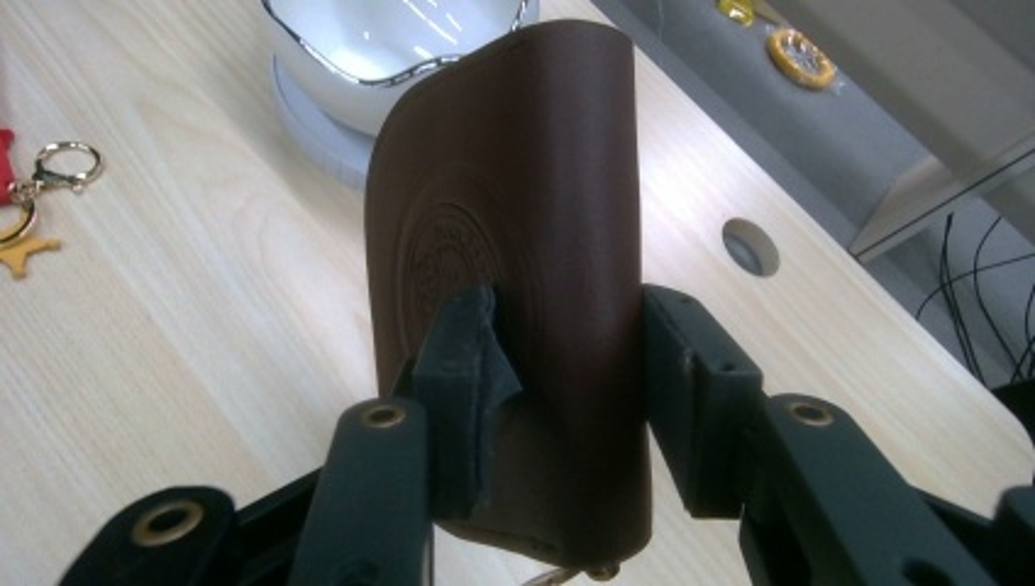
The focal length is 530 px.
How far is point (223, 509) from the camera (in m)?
0.058
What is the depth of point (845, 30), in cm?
133.8
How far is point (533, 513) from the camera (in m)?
0.094
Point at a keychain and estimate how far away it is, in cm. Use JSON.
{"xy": [28, 189], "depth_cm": 22.5}
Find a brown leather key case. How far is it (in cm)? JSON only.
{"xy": [504, 181], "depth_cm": 9.2}
